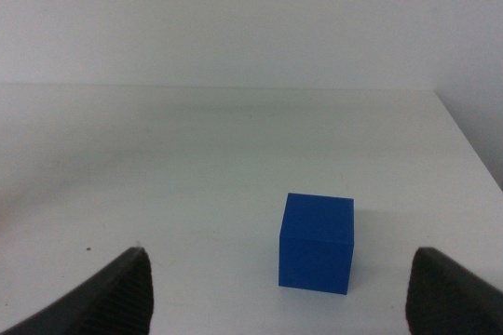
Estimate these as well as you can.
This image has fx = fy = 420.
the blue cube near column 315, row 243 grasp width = 0.048 m
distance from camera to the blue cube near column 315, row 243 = 0.279 m
